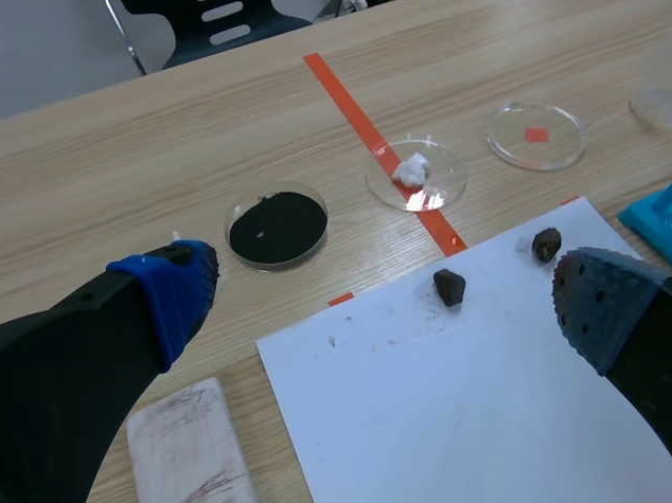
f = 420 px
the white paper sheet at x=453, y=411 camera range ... 26.7 cm.
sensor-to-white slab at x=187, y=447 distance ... 25.0 cm.
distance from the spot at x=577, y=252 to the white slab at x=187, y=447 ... 24.3 cm.
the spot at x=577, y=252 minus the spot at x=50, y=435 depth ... 3.5 cm.
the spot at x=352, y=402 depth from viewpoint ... 27.3 cm.
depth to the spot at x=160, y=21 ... 98.1 cm.
